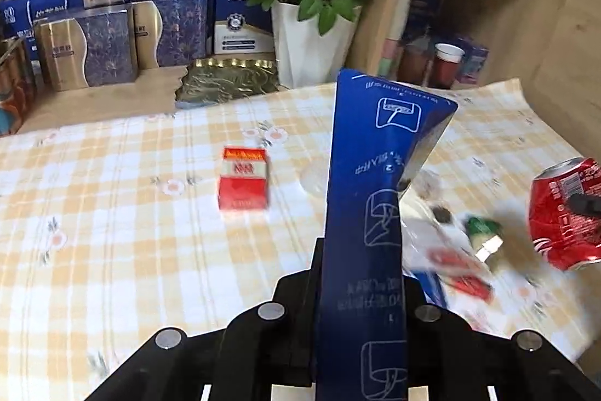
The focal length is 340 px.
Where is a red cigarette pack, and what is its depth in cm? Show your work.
Location: (242, 178)
Edge pixels: (219, 178), (269, 178)
Span in the image = 269 - 219 = 50 px
True span ~ 5.9 cm
Distance = focal length * true span / span in the image = 340 * 5.9 / 50 = 40.1 cm
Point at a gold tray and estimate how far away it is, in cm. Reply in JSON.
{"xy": [223, 75], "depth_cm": 67.4}
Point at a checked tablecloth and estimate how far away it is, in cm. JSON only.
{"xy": [103, 235], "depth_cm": 29.5}
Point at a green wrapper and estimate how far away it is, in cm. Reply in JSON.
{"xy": [481, 227], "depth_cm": 37.6}
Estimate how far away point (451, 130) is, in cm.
60.8
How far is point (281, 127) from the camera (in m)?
0.515
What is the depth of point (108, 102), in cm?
53.4
